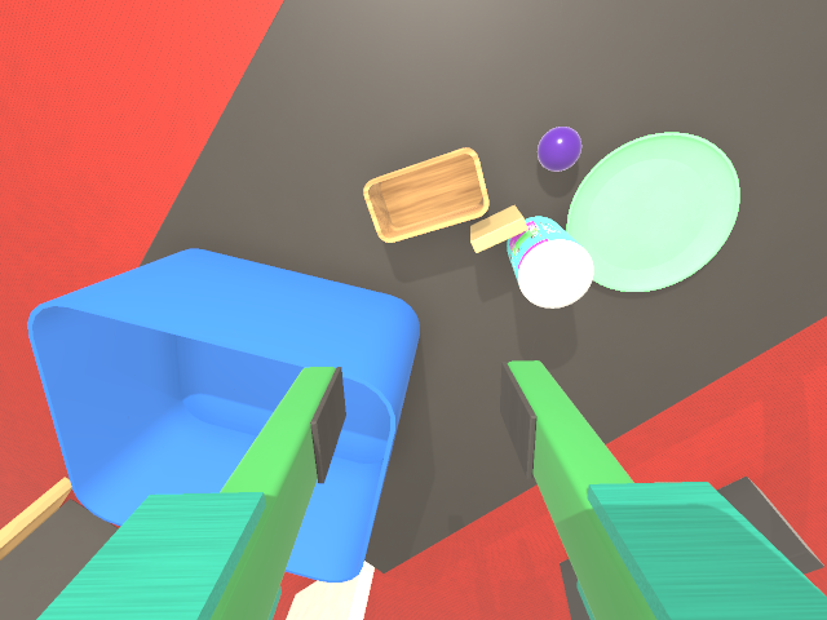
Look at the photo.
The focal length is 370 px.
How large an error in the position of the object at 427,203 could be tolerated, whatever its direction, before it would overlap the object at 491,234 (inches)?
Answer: 0.6
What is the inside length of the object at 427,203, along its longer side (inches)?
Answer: 4.4
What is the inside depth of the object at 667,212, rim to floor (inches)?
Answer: 0.4
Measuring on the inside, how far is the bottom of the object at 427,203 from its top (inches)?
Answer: 2.3
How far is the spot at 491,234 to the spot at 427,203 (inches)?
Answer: 4.2
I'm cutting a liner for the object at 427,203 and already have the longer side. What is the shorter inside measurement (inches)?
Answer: 2.3
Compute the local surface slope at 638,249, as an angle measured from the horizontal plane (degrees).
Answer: 0
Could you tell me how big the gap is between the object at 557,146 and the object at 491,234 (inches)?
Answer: 1.9
